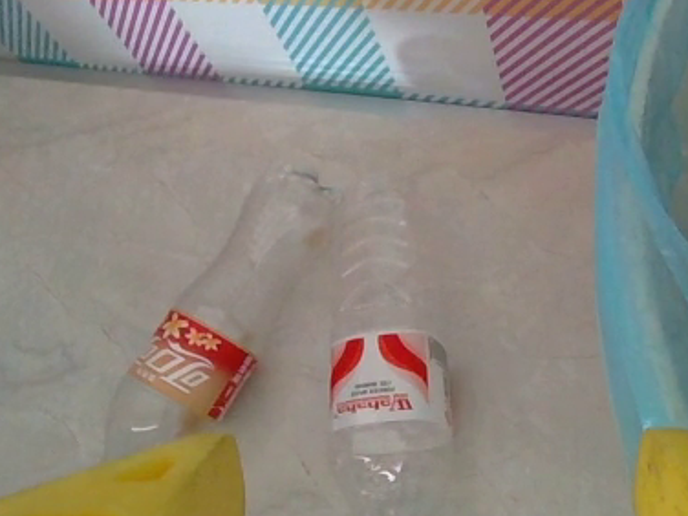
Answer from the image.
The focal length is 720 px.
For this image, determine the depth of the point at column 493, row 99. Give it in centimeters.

The point at column 493, row 99 sits about 51.7 centimeters away.

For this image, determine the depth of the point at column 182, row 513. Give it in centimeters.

The point at column 182, row 513 sits about 7.8 centimeters away.

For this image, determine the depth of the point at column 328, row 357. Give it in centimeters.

The point at column 328, row 357 sits about 46.1 centimeters away.

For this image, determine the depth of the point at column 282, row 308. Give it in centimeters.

The point at column 282, row 308 sits about 47.8 centimeters away.

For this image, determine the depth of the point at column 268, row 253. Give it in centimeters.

The point at column 268, row 253 sits about 46.5 centimeters away.

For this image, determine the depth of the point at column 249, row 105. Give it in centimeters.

The point at column 249, row 105 sits about 59.1 centimeters away.

